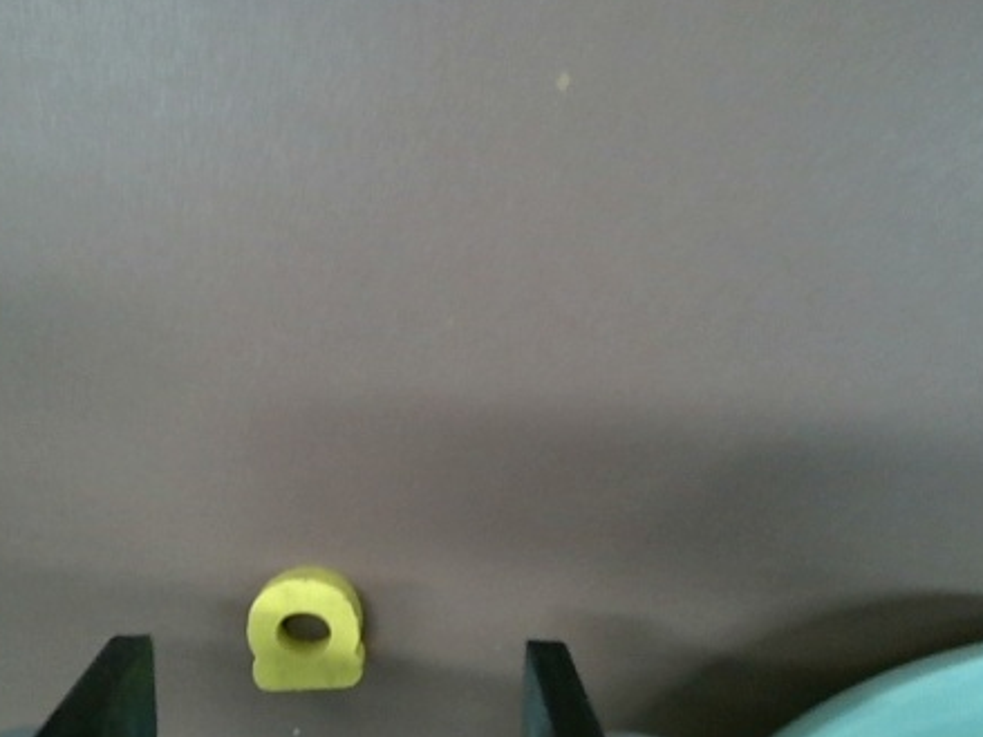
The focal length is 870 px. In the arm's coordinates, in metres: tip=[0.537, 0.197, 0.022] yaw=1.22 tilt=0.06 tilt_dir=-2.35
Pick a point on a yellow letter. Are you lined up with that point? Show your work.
Yellow letter: pixel (310, 630)
Spot straight below the gripper: (356, 634)
Error right in the picture ≈ -0.010 m
Error up in the picture ≈ -0.002 m
Picture right, in the arm's axes = (cos(yaw), sin(yaw)) = (cos(1.22), sin(1.22)) = (0.344, 0.939)
Picture up, in the arm's axes = (-sin(yaw), cos(yaw)) = (-0.939, 0.344)
Move = error right · picture right + error up · picture up = -0.010 · (0.344, 0.939) + (-0.002) · (-0.939, 0.344) = (-0.002, -0.010) m
New position = tip + move = (0.537, 0.197) + (-0.002, -0.010) = (0.535, 0.187) m
Length of the move = √((-0.002)² + (-0.010)²) = 0.010 m
Lined up (within 0.02 m)? 0.010 < 0.02, so yes
